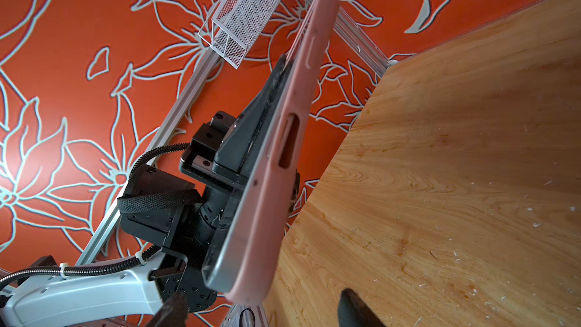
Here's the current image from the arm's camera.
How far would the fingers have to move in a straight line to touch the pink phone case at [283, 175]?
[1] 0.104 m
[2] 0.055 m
2
